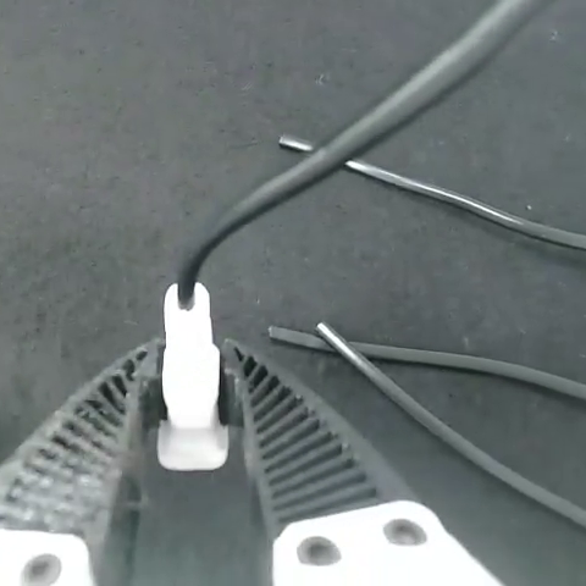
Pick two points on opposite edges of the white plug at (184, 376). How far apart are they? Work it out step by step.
Real size ≈ 1.3 cm
Endpoints: (162, 376), (220, 376)
Apparent size = 220 - 162 = 58 px
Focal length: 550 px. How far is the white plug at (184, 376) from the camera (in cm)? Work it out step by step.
Depth = focal length · real size / apparent size = 550 · 1.3 / 58 = 12.3 cm
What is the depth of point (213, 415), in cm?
12.3
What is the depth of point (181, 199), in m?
0.230
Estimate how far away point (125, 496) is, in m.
0.091
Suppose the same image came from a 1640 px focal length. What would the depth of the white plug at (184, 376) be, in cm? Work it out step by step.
Depth = focal length · real size / apparent size = 1640 · 1.3 / 58 = 36.8 cm
